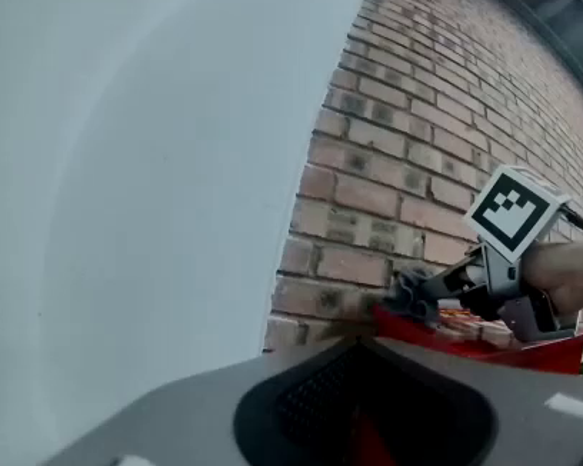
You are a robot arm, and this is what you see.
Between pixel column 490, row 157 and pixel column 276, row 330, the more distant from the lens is pixel column 490, row 157.
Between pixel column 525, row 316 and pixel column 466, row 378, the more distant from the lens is pixel column 525, row 316.
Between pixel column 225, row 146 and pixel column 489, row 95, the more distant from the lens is pixel column 489, row 95.
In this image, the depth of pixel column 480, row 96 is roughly 389mm.
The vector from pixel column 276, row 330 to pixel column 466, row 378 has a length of 294mm.
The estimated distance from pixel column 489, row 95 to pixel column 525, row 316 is 678mm.
